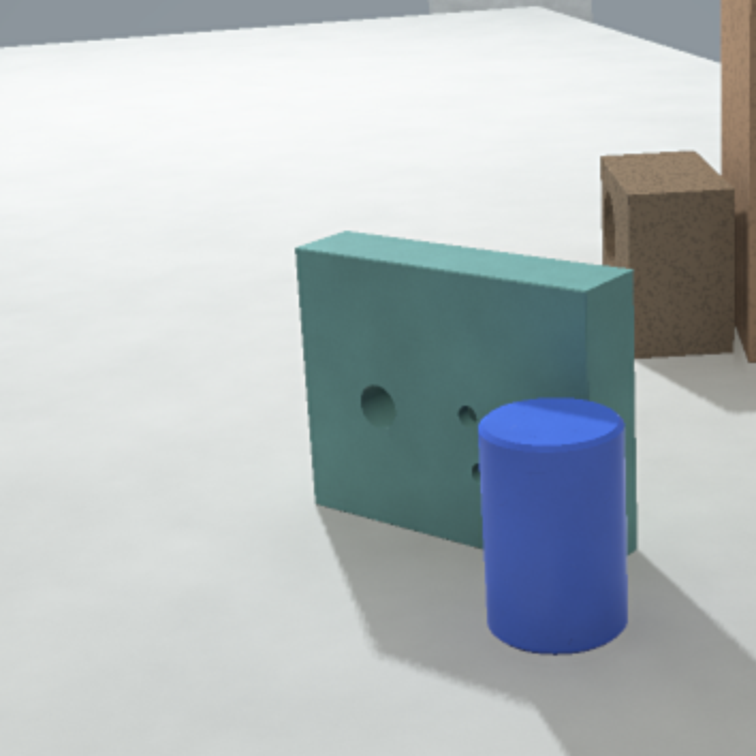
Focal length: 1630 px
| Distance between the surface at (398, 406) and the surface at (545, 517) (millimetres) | 98 |
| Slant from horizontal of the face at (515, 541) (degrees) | 90 |
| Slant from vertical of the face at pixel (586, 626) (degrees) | 0 |
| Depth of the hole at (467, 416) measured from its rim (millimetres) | 5 |
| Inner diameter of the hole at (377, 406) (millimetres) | 15 |
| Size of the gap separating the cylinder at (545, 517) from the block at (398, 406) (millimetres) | 9 |
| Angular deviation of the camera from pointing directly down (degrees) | 71 |
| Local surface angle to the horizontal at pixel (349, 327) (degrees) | 90 |
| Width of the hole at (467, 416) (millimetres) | 7 |
